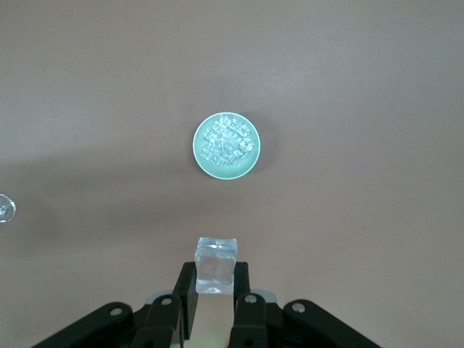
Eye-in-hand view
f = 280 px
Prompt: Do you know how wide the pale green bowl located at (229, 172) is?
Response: Maybe 13.4 cm.

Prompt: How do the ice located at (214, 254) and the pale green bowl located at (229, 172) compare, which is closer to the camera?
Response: The ice sits closer.

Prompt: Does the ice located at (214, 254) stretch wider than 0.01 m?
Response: yes

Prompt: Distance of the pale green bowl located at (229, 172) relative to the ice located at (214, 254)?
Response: Best guess: 43.3 cm.

